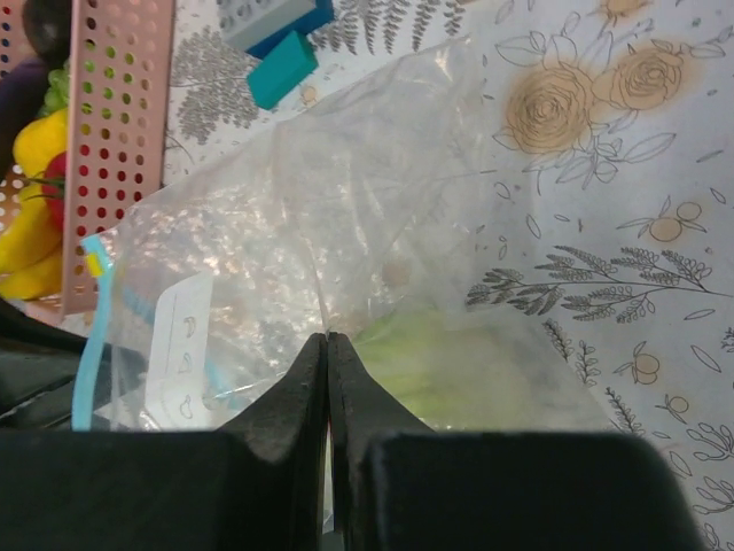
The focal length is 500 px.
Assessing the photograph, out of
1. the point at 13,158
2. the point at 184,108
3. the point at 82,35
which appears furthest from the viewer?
the point at 13,158

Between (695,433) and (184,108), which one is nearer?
(695,433)

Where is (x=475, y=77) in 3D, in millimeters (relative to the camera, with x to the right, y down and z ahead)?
(57, -104, 266)

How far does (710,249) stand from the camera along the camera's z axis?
21.6cm

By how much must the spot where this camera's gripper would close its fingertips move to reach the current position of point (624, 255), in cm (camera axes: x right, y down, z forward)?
(12.8, -2.9, 8.4)

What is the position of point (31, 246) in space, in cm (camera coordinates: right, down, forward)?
(-26.9, -2.4, 37.7)

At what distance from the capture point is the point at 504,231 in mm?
261

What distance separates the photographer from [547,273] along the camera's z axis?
0.822 feet

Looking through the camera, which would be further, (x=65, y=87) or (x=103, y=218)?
(x=65, y=87)

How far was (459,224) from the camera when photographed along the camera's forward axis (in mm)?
267

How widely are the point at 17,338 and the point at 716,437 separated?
1.179 ft

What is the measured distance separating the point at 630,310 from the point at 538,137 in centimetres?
9.3

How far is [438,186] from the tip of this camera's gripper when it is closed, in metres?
0.142

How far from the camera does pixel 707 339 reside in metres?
0.218

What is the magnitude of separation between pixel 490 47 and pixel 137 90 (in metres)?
0.271

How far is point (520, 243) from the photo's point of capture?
25.7 cm

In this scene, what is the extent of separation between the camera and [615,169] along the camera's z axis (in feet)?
0.768

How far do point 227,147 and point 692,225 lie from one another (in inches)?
11.61

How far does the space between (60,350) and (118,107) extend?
0.639 feet

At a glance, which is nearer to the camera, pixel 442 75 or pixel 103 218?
pixel 442 75

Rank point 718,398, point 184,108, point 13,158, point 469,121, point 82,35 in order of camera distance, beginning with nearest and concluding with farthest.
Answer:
point 718,398
point 469,121
point 82,35
point 184,108
point 13,158

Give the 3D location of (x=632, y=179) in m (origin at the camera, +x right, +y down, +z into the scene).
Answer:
(0.118, -0.043, 0.230)

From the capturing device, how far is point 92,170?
0.353m

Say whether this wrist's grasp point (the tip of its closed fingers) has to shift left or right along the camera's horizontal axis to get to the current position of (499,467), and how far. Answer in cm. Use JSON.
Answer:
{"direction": "right", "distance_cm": 2.0}

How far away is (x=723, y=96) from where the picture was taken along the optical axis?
8.38 inches

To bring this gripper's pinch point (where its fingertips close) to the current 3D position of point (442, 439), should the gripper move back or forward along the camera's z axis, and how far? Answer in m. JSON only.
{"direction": "back", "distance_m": 0.114}

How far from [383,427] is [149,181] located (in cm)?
38.1
